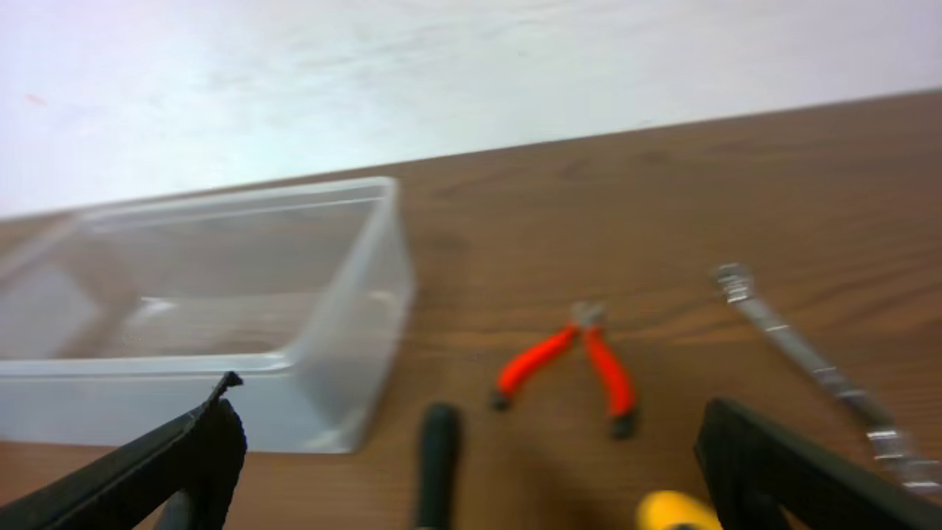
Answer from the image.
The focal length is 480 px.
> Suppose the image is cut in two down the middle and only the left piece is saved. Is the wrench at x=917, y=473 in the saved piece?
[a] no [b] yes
a
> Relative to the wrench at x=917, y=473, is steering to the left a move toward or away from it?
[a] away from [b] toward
a
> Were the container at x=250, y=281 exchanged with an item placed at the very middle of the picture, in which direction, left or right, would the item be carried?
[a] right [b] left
b
